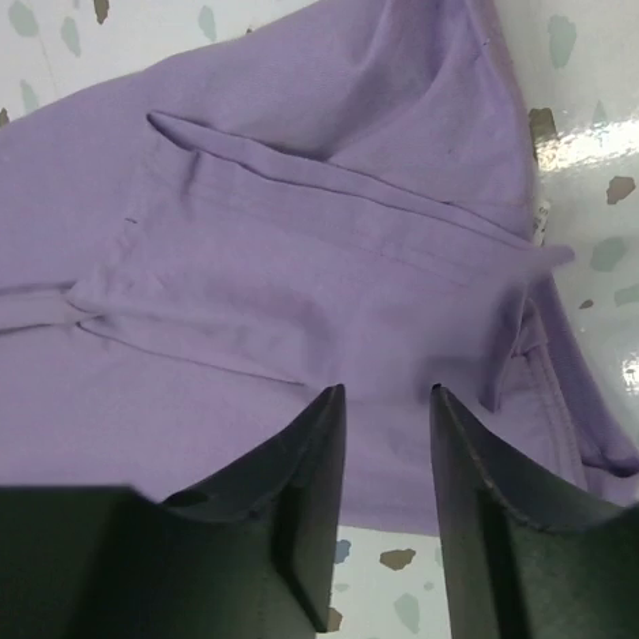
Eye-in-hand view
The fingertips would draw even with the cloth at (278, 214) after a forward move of 9.5 cm.
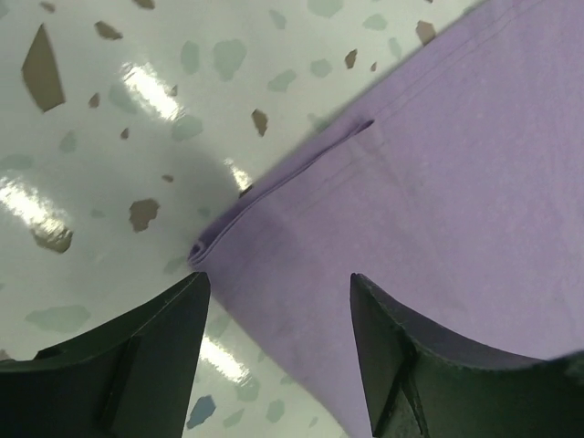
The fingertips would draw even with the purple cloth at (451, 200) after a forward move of 8.1 cm.
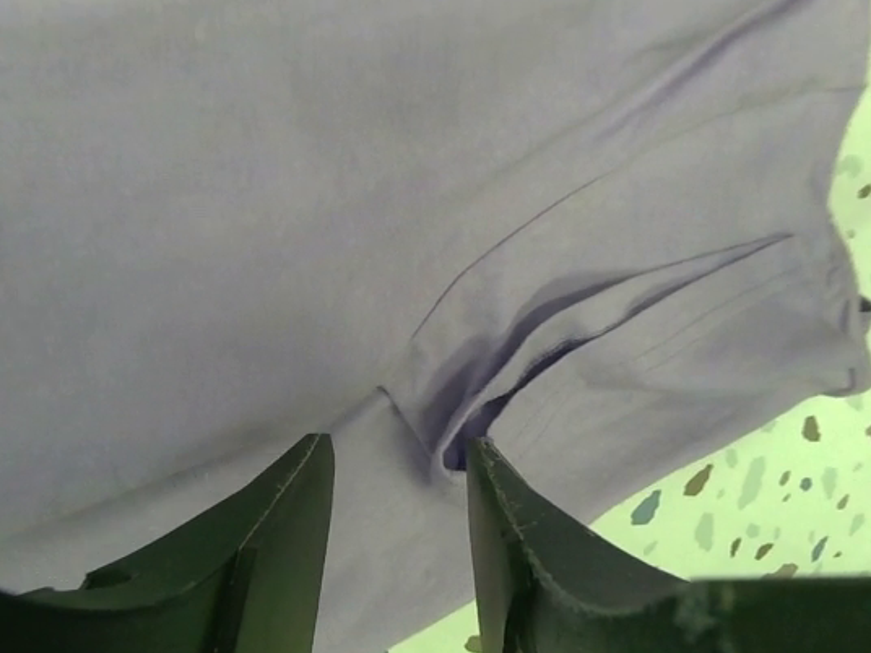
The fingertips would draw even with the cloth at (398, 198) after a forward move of 7.9 cm.
